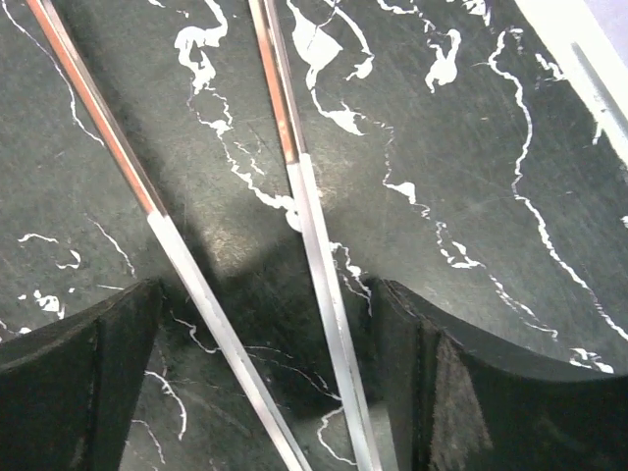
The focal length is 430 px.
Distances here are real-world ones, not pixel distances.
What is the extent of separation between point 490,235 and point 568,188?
0.035 metres

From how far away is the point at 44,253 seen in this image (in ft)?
0.476

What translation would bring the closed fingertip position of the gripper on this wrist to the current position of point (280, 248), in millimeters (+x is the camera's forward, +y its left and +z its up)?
(6, -5, 14)

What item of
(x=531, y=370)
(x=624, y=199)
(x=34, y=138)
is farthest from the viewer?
(x=624, y=199)

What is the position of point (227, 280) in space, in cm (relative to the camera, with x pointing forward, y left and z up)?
(15.2, 3.1, -1.6)

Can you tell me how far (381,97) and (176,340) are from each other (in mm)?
110

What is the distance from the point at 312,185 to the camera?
6.06 inches

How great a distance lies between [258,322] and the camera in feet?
0.503

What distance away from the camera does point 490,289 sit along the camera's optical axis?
16.3 cm

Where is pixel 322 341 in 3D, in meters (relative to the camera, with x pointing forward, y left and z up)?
(0.156, -0.003, -0.039)

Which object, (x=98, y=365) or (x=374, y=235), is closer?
(x=98, y=365)

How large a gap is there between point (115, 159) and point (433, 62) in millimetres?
121

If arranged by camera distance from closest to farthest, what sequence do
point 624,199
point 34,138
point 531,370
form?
point 531,370
point 34,138
point 624,199

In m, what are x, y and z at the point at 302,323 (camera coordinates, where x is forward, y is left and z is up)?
(0.155, 0.004, -0.032)

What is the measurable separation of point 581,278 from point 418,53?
10.5 cm

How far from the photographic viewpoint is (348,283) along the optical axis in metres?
0.157

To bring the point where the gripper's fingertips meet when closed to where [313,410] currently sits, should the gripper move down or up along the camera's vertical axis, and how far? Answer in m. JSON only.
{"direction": "down", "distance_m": 0.046}

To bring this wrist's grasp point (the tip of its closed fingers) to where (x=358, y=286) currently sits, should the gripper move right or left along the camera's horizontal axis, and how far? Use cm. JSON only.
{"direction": "right", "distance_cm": 3.4}

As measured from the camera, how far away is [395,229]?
0.159 metres

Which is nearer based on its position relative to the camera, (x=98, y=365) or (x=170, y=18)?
(x=98, y=365)

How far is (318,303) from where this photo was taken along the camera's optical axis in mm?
154

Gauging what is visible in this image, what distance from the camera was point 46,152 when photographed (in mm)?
145

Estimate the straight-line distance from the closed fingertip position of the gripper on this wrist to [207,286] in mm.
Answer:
21

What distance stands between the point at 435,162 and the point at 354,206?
1.35 inches

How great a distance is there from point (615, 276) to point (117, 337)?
177 millimetres

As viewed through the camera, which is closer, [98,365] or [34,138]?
[98,365]

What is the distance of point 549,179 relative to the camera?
16.5 centimetres
